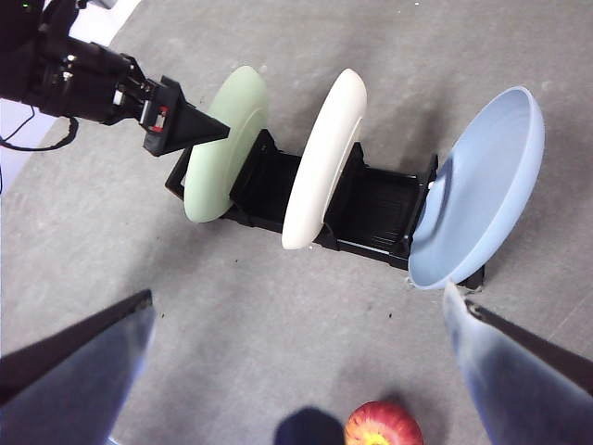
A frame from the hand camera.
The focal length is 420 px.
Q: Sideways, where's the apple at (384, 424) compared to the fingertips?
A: right by 2.7 in
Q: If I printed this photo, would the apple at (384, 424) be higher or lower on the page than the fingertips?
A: lower
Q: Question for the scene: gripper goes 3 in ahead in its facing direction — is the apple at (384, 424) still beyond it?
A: yes
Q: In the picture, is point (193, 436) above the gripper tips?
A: no
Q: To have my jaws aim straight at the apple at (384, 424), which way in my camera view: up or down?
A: down
